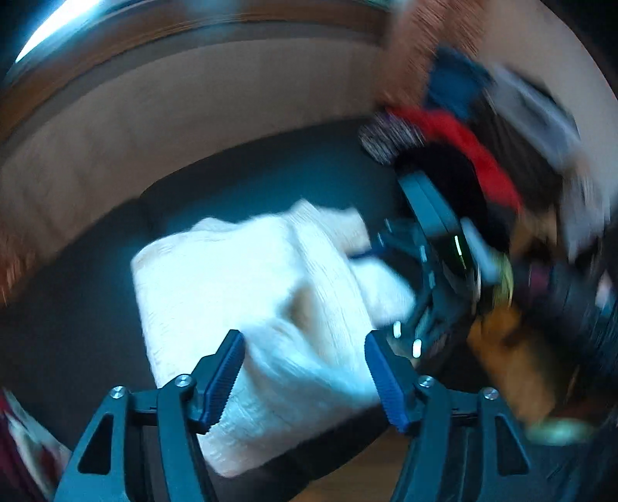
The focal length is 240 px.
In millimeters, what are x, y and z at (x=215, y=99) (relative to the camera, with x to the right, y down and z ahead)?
(-238, -436, 490)

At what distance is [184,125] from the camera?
496mm

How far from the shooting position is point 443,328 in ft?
0.674

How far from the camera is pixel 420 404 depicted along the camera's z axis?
0.061m

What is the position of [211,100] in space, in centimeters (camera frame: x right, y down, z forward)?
(-24.8, -43.1, 48.8)

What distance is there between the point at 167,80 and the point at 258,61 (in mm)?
249

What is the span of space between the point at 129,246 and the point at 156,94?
0.387 meters

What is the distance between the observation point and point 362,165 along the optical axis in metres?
0.481

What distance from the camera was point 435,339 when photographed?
0.208m

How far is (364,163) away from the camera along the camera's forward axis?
48.7cm

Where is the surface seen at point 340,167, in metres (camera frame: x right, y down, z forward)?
(0.074, -0.204, 0.473)

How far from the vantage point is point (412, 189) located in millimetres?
209

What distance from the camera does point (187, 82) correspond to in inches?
16.07

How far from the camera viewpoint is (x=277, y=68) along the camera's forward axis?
50.7cm

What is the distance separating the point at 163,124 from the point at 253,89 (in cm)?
26.5
